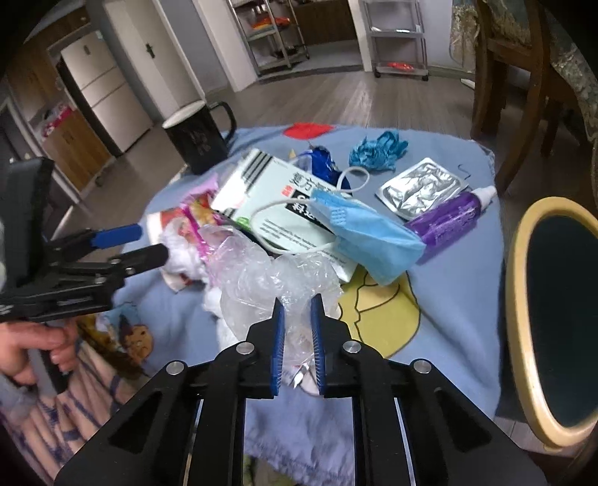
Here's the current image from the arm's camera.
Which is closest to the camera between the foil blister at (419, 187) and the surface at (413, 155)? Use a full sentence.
For the foil blister at (419, 187) versus the surface at (413, 155), closer to the camera is the foil blister at (419, 187).

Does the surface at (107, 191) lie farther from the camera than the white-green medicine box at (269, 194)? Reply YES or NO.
YES

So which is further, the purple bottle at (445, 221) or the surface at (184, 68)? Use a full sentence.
Comparing the surface at (184, 68) and the purple bottle at (445, 221), the more distant object is the surface at (184, 68).

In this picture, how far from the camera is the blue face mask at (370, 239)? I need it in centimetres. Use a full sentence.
The distance from the camera to the blue face mask at (370, 239) comes out to 14.9 centimetres.

